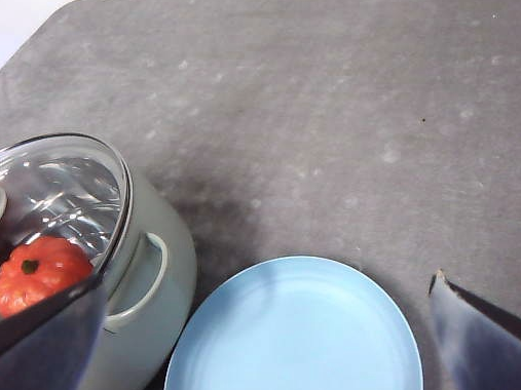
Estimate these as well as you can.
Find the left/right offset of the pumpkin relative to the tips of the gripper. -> 185 mm to the left
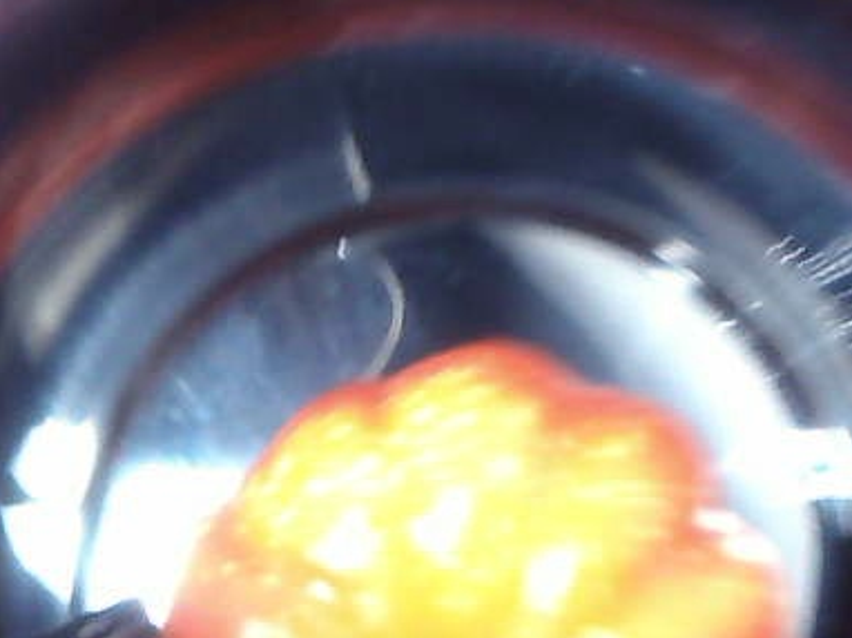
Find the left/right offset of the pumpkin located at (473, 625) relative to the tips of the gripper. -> 4 mm to the left
